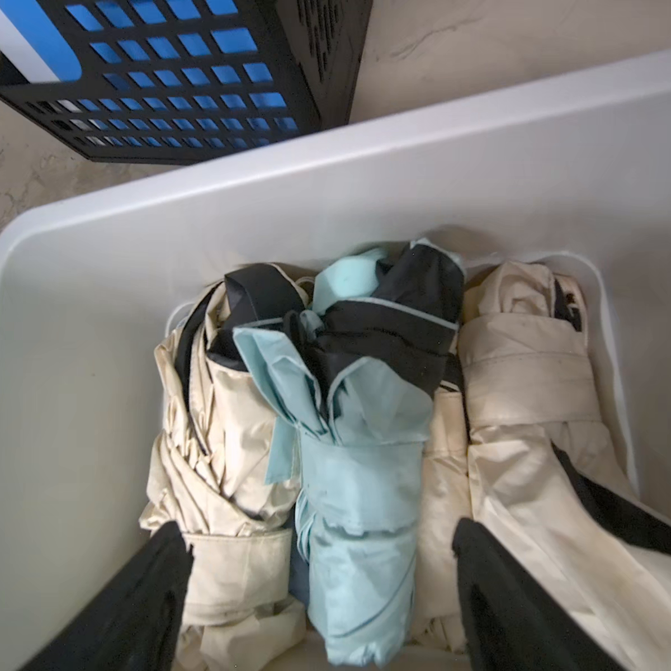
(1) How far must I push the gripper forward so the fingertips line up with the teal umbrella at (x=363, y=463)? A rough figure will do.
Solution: 5cm
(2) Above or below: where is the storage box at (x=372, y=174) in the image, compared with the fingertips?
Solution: above
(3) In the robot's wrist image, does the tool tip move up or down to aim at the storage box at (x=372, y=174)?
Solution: up
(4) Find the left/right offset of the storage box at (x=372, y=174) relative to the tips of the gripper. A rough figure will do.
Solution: right: 2cm
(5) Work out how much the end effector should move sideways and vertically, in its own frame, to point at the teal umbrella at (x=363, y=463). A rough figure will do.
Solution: right: 2cm, down: 2cm
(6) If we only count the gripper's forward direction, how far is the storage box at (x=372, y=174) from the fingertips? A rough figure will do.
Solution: 9cm
